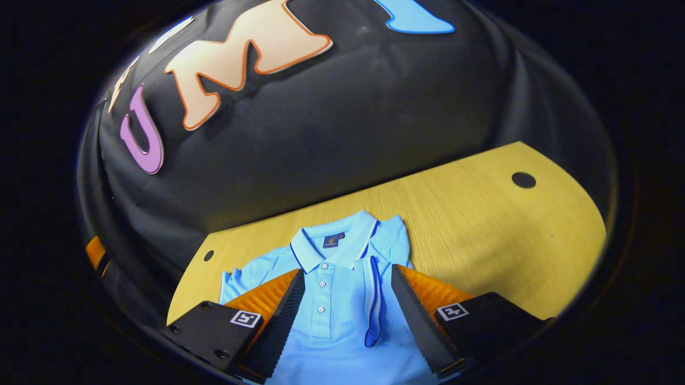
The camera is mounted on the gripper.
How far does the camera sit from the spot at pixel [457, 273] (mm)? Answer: 165 millimeters.
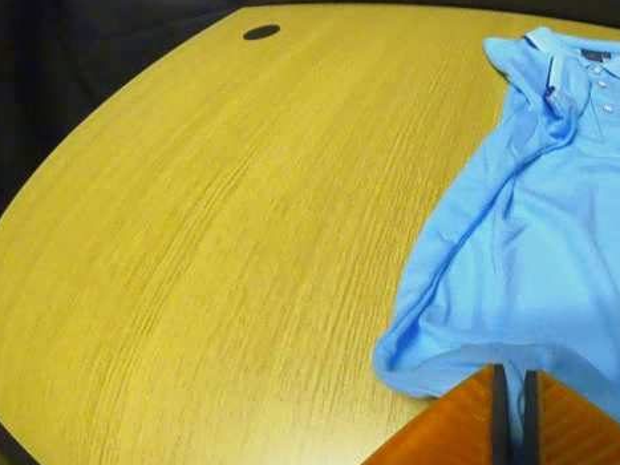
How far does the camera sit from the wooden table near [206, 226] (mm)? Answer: 296 millimeters.
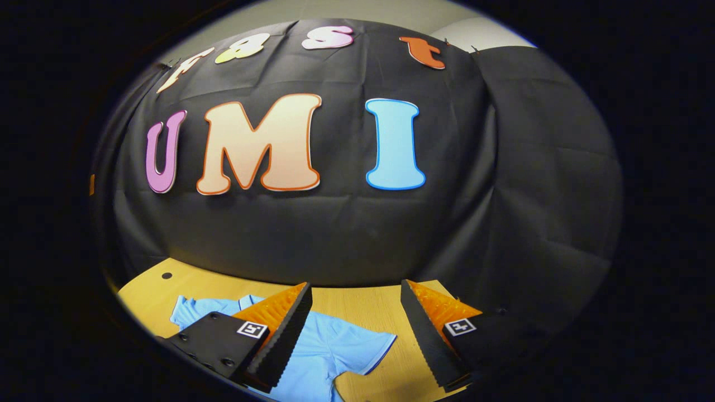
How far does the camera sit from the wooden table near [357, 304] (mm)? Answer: 406 millimeters.
